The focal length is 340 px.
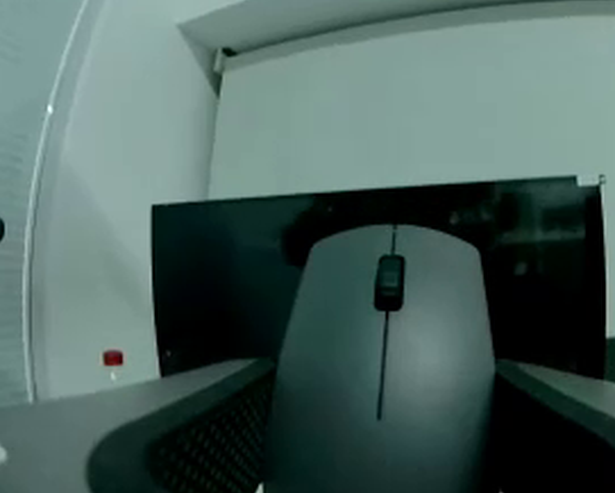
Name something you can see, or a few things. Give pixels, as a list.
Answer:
- grey mouse (382, 394)

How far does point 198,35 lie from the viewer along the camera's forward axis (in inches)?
35.03

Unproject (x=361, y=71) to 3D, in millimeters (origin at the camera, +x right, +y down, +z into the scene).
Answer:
(119, -418, 749)

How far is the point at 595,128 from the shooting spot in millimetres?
504

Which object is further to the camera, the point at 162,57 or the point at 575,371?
the point at 162,57

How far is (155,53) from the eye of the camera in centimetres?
80.8

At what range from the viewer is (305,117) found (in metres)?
0.810

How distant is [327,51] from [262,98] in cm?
21.6

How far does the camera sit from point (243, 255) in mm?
460

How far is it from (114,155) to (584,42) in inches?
43.09

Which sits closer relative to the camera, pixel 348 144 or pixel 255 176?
pixel 348 144

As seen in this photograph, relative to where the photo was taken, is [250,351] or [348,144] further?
[348,144]

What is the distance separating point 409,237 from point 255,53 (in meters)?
0.994

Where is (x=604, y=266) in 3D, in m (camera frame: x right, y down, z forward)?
(0.286, 0.029, 0.257)

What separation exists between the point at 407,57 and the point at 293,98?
0.303 metres

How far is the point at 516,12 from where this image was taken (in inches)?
22.82

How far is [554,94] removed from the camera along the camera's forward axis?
0.544m

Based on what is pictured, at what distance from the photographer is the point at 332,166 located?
0.769 metres
